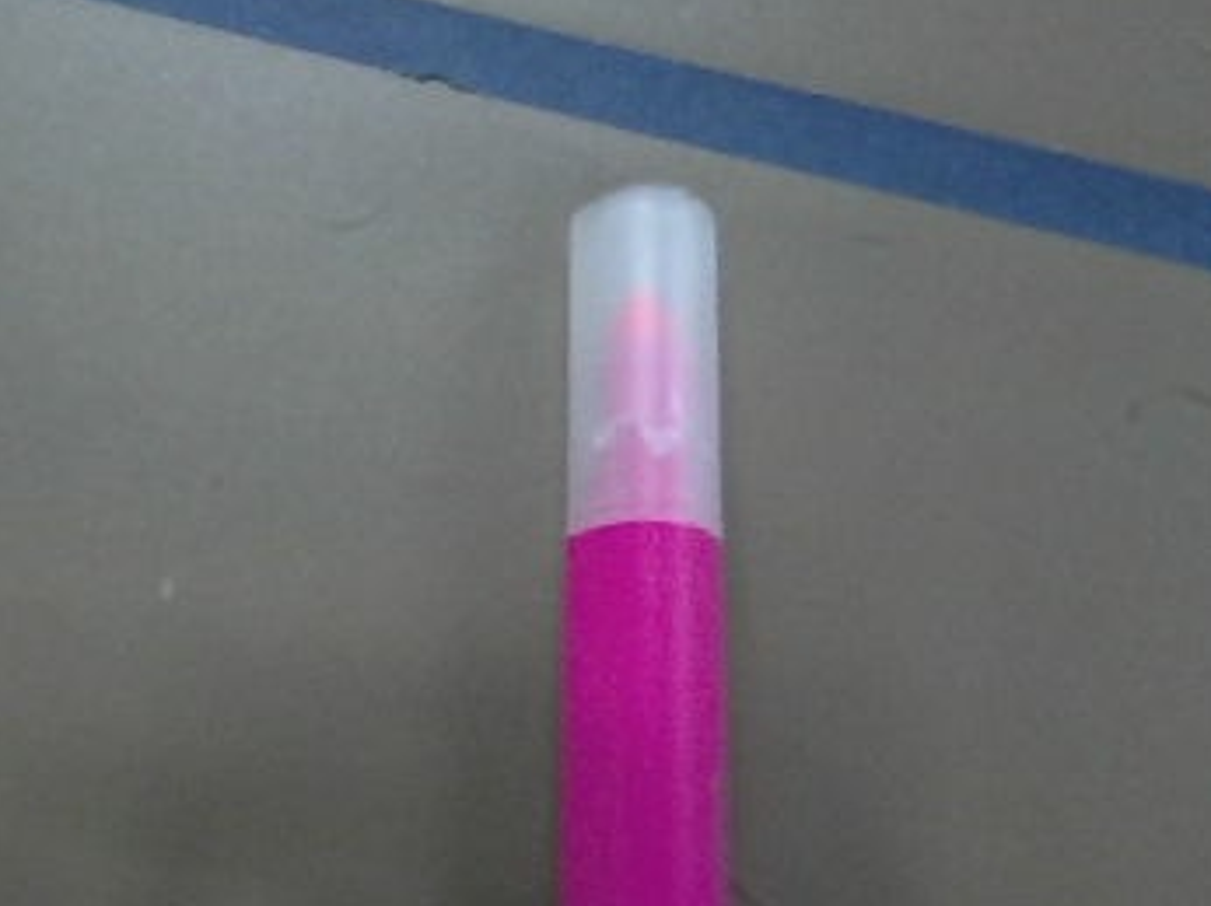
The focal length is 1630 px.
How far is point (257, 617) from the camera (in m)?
0.164
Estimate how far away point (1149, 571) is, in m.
0.167
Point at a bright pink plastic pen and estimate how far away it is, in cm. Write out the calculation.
Pixel: (642, 722)
Opposite edges: (565, 718), (726, 718)
Size in pixels = 726 - 565 = 161 px
True size ≈ 1.5 cm
Distance = focal length * true size / size in pixels = 1630 * 1.5 / 161 = 15.2 cm
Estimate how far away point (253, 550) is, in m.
0.166
